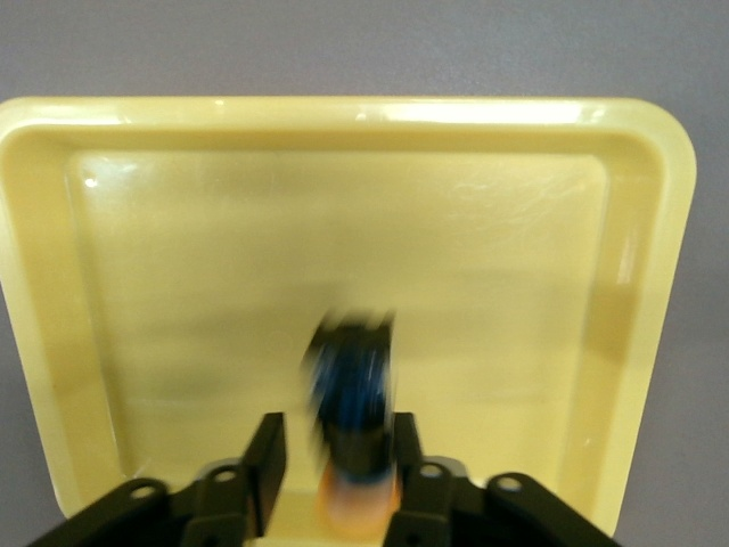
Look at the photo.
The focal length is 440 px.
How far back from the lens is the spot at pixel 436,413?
262 millimetres.
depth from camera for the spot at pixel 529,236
228 millimetres.
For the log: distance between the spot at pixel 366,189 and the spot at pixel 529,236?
88 millimetres.
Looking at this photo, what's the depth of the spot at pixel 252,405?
269 millimetres.
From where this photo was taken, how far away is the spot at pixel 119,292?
251 millimetres.
